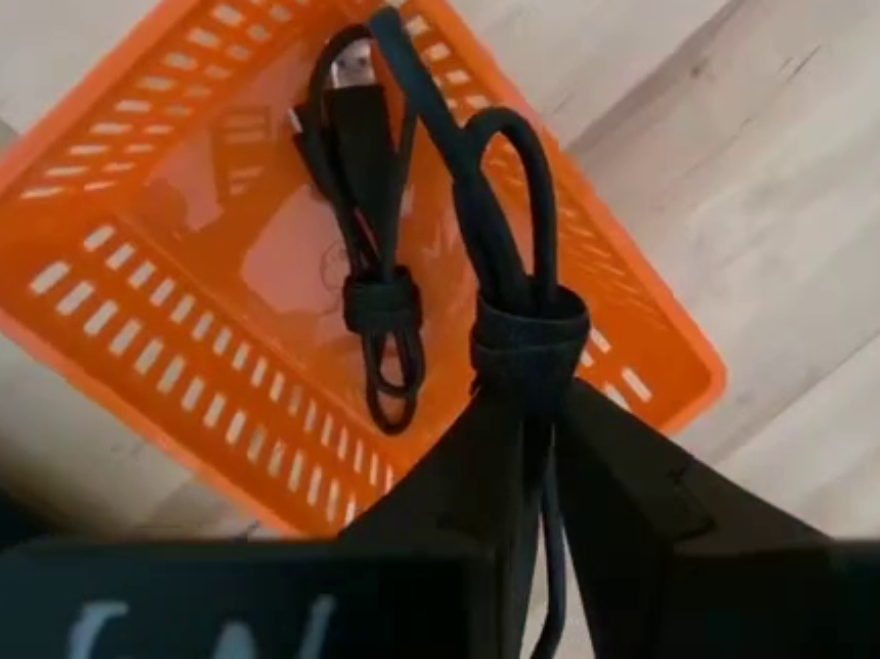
- From this vantage point, how far off is the orange basket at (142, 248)? Reply in plain English.
- 0.18 meters from the camera.
- Which way to the orange basket from the tool tip, left or right? Reply in plain English.
- Left.
